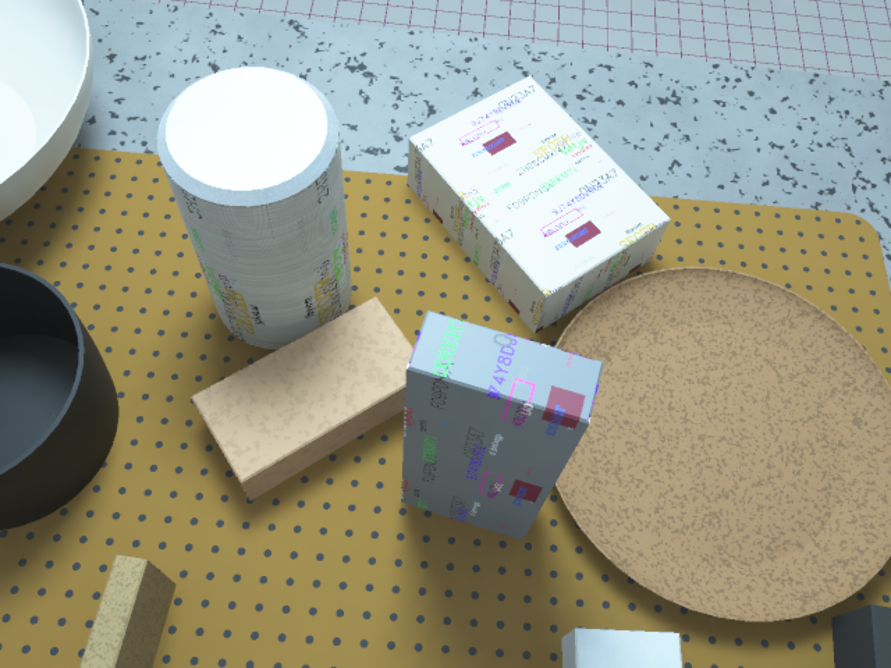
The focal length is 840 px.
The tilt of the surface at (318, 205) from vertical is 0°.
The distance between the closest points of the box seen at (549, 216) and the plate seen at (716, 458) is 6 mm.
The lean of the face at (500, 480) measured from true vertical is 0°.
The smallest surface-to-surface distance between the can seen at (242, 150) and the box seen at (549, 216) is 56 mm.
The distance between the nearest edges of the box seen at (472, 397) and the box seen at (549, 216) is 79 mm.
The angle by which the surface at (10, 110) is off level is 0°.
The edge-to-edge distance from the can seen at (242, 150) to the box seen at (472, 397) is 74 mm.
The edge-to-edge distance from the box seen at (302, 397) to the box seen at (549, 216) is 60 mm.
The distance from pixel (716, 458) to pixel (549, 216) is 136 mm.
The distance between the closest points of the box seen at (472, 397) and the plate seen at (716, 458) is 7 mm.
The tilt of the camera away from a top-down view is 28°.
